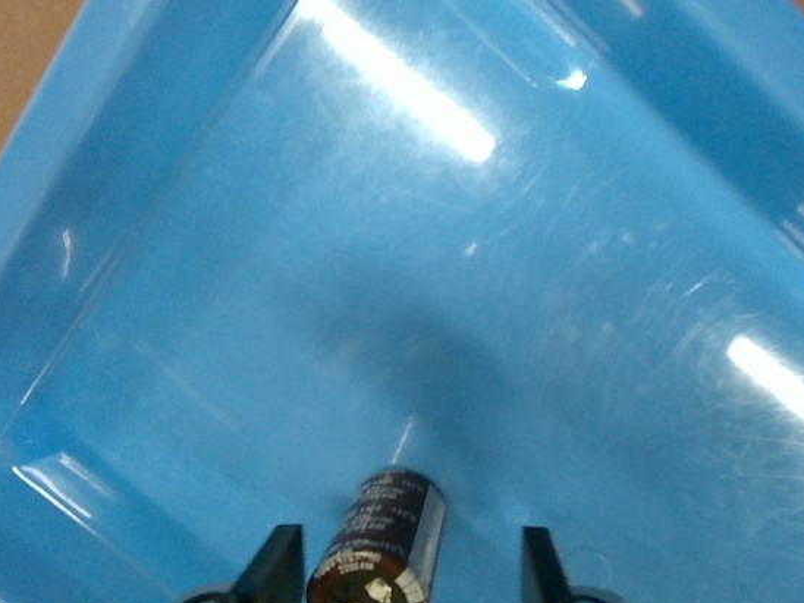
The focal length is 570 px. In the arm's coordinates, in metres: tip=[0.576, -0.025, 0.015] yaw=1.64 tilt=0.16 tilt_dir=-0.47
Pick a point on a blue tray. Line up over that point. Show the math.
Blue tray: at (633, 294)
Where the gripper would land: (410, 573)
Gap right in the image ≈ 0.063 m
Gap up in the image ≈ 0.078 m
Image right, in the arm's axes = (cos(yaw), sin(yaw)) = (cos(1.64), sin(1.64)) = (-0.069, 0.998)
Image up, in the arm's axes = (-sin(yaw), cos(yaw)) = (-0.998, -0.069)
Move = gap right × image right + gap up × image up = 0.063 × (-0.069, 0.998) + 0.078 × (-0.998, -0.069) = (-0.082, 0.057) m
Target = tip + move = (0.576, -0.025) + (-0.082, 0.057) = (0.494, 0.032) m
Distance to move = √((-0.082)² + 0.057²) = 0.100 m
Lined up before moving (within 0.02 m)? 0.100 ≥ 0.02, so no
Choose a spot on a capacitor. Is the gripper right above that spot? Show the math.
Capacitor: at (385, 561)
Where the gripper would land: (410, 573)
Gap right in the image ≈ -0.002 m
Gap up in the image ≈ 0.019 m
Image right, in the arm's axes = (cos(yaw), sin(yaw)) = (cos(1.64), sin(1.64)) = (-0.069, 0.998)
Image up, in the arm's axes = (-sin(yaw), cos(yaw)) = (-0.998, -0.069)
Move = gap right × image right + gap up × image up = -0.002 × (-0.069, 0.998) + 0.019 × (-0.998, -0.069) = (-0.019, -0.003) m
Target = tip + move = (0.576, -0.025) + (-0.019, -0.003) = (0.557, -0.028) m
Distance to move = √((-0.019)² + (-0.003)²) = 0.019 m
Lined up (within 0.02 m)? 0.019 < 0.02, so yes
